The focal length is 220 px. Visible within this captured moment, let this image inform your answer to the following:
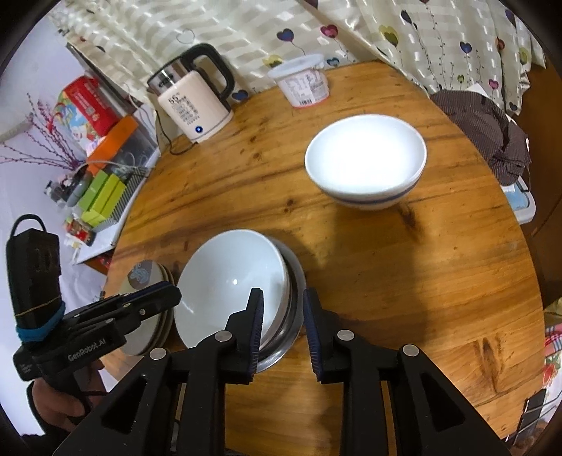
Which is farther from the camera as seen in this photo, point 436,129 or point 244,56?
point 244,56

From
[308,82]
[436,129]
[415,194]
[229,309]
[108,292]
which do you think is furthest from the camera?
[108,292]

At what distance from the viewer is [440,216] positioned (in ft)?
0.545

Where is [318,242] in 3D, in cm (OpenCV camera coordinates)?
(3.8, 0.5, 21.5)

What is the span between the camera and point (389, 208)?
19.7cm

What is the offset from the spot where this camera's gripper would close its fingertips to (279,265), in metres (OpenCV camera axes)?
(-0.002, -0.018, 0.019)

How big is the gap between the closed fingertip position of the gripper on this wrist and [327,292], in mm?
70

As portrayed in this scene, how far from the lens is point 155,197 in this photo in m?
0.467

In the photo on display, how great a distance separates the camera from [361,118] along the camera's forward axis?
0.189 meters

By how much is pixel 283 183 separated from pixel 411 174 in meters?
0.163

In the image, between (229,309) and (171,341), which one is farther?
(171,341)

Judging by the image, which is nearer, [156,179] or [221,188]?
[221,188]

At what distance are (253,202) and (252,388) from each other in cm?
22.4

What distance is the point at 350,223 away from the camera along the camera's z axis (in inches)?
8.21

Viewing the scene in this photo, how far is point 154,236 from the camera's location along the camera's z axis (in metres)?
0.373

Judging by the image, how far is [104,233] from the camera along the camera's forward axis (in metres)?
0.595

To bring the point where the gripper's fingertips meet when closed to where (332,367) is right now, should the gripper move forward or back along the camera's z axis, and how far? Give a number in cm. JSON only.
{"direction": "back", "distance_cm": 6.5}

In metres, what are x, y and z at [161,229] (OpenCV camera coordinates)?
(-0.232, -0.016, 0.374)

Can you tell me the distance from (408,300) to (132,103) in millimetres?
971

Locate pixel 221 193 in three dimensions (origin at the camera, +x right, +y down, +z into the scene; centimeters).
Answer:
(-9.5, -7.2, 33.3)

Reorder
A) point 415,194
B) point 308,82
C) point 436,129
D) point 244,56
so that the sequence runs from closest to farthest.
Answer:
point 415,194
point 436,129
point 308,82
point 244,56

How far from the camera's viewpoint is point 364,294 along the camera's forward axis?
169mm

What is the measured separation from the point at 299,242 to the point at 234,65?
54.8 cm

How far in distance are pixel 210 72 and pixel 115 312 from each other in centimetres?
58.3

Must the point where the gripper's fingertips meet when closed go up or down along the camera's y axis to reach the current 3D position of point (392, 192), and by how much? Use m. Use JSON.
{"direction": "up", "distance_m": 0.069}

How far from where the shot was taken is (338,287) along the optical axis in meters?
0.183

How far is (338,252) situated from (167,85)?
20.97 inches
